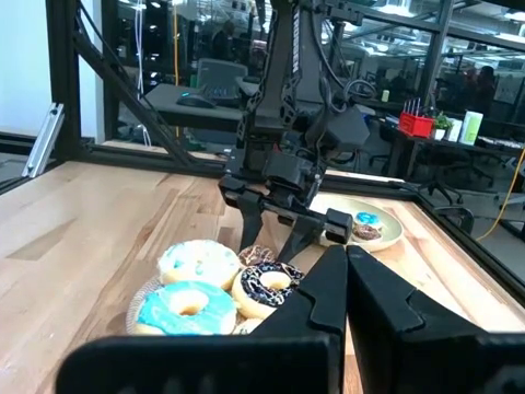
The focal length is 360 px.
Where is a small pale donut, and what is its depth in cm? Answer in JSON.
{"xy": [195, 261], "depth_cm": 37.1}
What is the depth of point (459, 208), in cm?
73.8
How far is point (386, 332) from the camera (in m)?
0.064
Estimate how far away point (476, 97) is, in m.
3.682
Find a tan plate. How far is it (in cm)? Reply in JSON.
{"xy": [389, 231], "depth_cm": 61.2}
